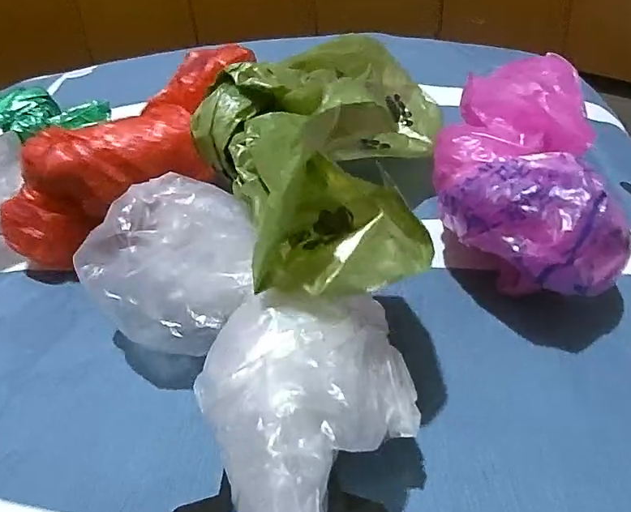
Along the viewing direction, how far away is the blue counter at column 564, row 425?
Approximately 5.2 inches.
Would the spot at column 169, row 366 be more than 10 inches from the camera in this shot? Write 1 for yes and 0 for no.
0
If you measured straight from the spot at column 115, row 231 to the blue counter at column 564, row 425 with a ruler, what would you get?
Approximately 5.7 inches.
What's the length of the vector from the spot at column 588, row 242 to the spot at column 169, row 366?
Approximately 5.4 inches.
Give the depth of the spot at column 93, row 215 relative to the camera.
Approximately 7.2 inches.
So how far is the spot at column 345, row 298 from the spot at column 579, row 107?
Approximately 5.2 inches.
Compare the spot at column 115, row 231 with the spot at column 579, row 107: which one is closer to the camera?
The spot at column 115, row 231.
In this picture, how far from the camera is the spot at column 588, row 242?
Approximately 5.4 inches.
